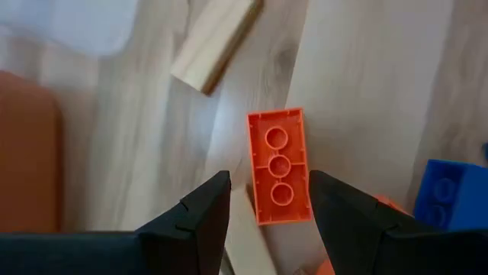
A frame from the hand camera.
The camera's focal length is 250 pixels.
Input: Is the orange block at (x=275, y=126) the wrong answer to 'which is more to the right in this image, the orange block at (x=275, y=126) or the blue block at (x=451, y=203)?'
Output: yes
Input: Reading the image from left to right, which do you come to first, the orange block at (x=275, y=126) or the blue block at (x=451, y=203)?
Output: the orange block
